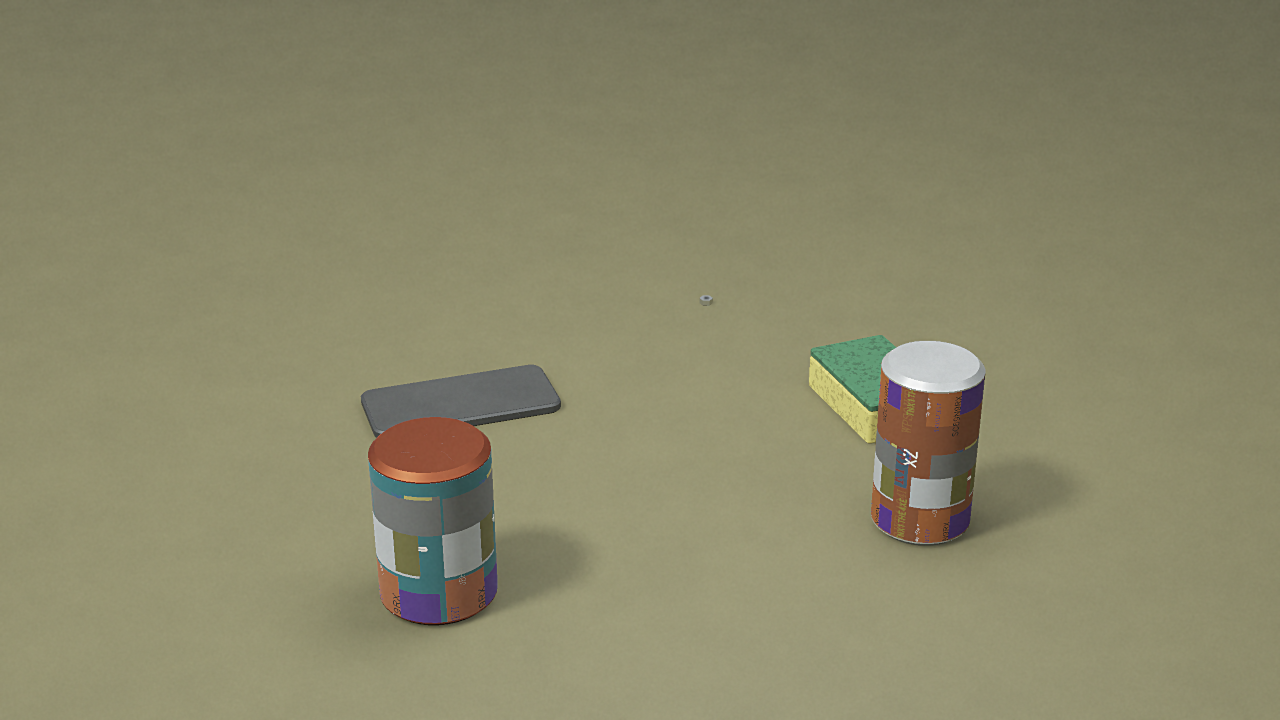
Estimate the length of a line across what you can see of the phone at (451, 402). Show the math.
True size ≈ 14.2 cm
Edges: (366, 416), (553, 387)
Size in pixels = √((553 − 366)² + (416 − 387)²) = 189 px
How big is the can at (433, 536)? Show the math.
True size ≈ 12.6 cm
Edges: (428, 417), (437, 624)
Size in pixels = √((437 − 428)² + (624 − 417)²) = 207 px
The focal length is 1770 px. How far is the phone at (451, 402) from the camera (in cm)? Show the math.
Distance from the camera = focal length × true size / size in pixels = 1770 × 14.2 / 189 = 133.0 cm
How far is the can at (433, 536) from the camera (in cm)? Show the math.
Distance from the camera = focal length × true size / size in pixels = 1770 × 12.6 / 207 = 107.7 cm
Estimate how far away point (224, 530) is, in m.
1.184
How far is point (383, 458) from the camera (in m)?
1.053
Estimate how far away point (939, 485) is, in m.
1.140
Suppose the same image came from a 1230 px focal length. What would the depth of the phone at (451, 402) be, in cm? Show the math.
Distance from the camera = focal length × true size / size in pixels = 1230 × 14.2 / 189 = 92.4 cm
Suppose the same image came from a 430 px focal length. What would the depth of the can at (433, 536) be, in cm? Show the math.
Distance from the camera = focal length × true size / size in pixels = 430 × 12.6 / 207 = 26.2 cm
